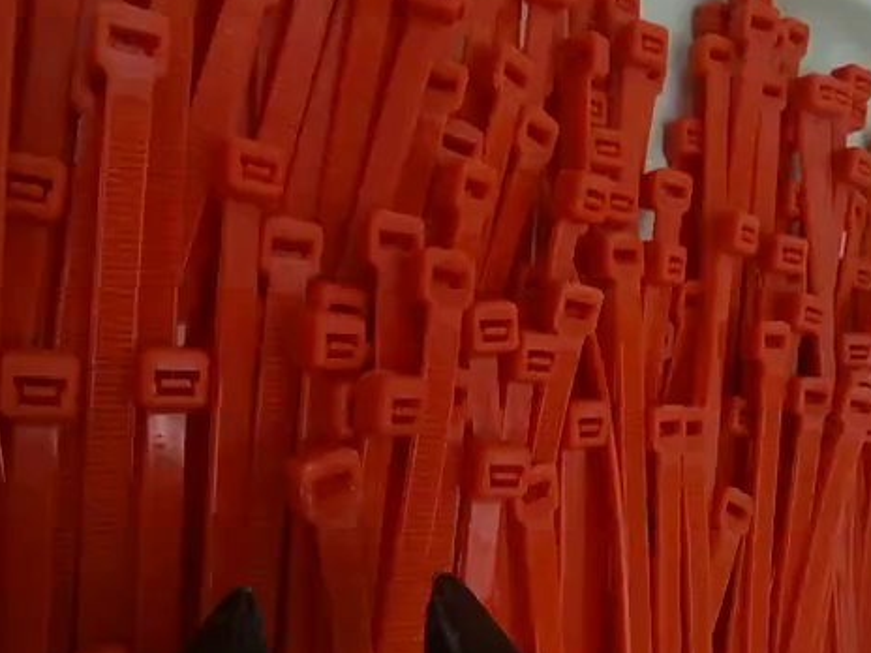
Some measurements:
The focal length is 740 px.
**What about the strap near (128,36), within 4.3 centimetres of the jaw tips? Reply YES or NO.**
NO

